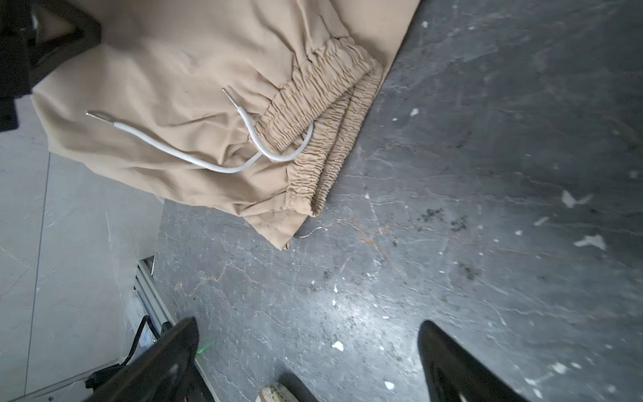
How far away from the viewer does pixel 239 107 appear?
199 millimetres

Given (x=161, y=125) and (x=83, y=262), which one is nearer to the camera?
(x=161, y=125)

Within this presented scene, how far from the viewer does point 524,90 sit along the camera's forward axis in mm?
150

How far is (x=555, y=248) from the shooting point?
13.8 centimetres

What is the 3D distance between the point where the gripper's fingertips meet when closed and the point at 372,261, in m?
0.128

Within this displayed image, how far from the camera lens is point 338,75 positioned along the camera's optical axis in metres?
0.188

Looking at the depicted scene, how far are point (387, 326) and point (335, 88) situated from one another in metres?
0.198

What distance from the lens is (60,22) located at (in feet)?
0.513

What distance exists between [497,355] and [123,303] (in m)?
0.778

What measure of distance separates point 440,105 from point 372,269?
142 mm

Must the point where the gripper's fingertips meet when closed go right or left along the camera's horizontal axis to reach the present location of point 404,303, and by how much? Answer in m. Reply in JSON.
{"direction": "right", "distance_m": 0.081}

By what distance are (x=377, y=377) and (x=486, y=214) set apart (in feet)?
0.513

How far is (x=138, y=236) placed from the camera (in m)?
0.578

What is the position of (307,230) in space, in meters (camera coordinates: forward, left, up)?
(0.255, 0.002, -0.031)

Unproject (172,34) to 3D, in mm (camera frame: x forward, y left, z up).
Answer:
(179, 108, 124)

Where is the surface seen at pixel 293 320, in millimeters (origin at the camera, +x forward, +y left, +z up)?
(261, 18, -130)

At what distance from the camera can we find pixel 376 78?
0.659 feet

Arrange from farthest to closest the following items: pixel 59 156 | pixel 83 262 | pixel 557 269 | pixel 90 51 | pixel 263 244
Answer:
1. pixel 83 262
2. pixel 59 156
3. pixel 263 244
4. pixel 90 51
5. pixel 557 269

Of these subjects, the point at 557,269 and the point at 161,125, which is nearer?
the point at 557,269

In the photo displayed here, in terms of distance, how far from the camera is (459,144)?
17.0 cm

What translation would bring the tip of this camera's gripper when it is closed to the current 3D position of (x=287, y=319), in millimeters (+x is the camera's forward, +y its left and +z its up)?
(173, 24, -81)

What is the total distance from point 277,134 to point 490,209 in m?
0.176

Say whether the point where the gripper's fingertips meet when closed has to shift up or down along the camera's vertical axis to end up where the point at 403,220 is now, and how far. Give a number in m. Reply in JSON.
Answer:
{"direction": "up", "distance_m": 0.034}

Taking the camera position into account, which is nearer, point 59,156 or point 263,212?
point 263,212

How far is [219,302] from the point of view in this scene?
35.4 cm

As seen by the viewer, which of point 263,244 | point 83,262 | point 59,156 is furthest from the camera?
point 83,262

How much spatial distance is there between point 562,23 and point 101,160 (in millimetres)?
364
